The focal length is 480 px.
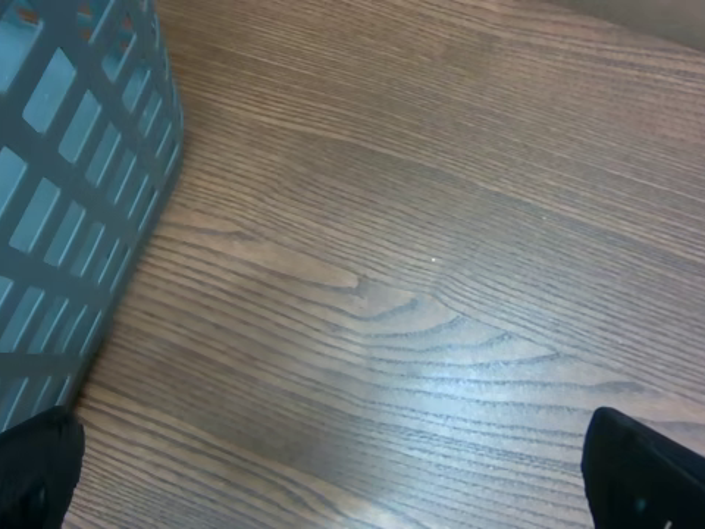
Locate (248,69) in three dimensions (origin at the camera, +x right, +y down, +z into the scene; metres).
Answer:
(-0.076, -0.142, 0.344)

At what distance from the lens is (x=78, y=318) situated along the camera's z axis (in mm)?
220

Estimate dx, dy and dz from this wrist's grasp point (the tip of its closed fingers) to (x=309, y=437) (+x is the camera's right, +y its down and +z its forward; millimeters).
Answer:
(-20, 69, 188)

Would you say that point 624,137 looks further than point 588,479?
Yes

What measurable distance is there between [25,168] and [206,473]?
0.655 feet

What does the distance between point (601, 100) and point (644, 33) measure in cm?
7.3

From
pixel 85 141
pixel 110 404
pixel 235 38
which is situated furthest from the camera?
pixel 235 38

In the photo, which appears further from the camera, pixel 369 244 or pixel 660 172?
pixel 660 172

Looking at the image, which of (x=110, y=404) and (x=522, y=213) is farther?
(x=522, y=213)

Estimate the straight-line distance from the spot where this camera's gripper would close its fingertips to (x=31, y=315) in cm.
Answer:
14.6

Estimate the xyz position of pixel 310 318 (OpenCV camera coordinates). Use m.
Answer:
(-0.027, 0.034, 0.301)

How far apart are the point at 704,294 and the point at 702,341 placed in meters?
0.03

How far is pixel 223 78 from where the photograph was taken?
34.1 centimetres

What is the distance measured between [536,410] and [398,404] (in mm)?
84

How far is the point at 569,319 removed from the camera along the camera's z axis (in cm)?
31.2

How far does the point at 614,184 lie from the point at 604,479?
30.3cm

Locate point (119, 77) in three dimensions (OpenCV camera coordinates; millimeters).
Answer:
(-94, -75, 186)

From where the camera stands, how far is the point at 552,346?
30.7 cm

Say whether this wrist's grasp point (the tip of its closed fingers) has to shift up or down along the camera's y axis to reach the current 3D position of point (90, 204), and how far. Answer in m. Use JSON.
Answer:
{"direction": "up", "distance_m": 0.059}

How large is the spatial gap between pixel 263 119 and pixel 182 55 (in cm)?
8.2

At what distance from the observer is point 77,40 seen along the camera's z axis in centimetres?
15.2

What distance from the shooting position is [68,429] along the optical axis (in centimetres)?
8.2

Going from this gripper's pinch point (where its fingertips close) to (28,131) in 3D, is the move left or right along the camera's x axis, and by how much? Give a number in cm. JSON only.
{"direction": "left", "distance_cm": 9.5}

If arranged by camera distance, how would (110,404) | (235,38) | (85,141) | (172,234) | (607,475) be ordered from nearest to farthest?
(607,475)
(85,141)
(110,404)
(172,234)
(235,38)

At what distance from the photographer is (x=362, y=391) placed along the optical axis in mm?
292

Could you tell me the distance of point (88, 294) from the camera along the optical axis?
22.4cm

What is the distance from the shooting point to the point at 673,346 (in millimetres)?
312
